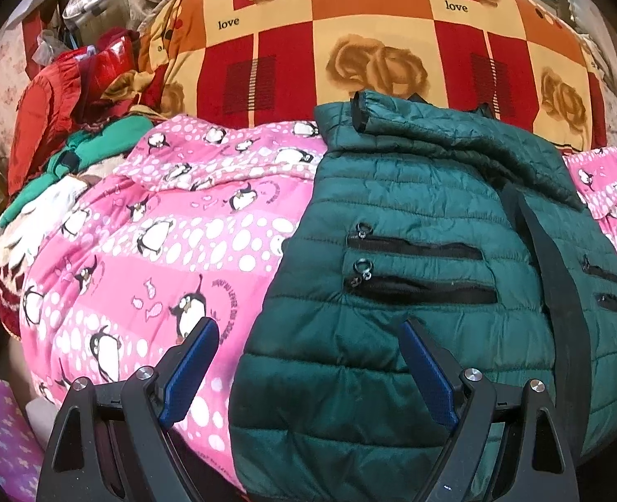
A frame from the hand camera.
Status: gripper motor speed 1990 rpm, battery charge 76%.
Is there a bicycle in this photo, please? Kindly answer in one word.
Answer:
No
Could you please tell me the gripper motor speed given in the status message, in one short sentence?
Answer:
The gripper motor speed is 1990 rpm.
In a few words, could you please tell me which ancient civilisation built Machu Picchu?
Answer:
The Inca
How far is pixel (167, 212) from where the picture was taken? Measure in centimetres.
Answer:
27.6
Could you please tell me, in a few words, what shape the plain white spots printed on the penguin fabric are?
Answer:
Round to oval
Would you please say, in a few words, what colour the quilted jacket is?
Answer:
Dark green
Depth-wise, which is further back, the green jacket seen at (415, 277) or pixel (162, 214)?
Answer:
pixel (162, 214)
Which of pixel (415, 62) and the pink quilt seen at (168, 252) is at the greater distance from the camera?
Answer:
pixel (415, 62)
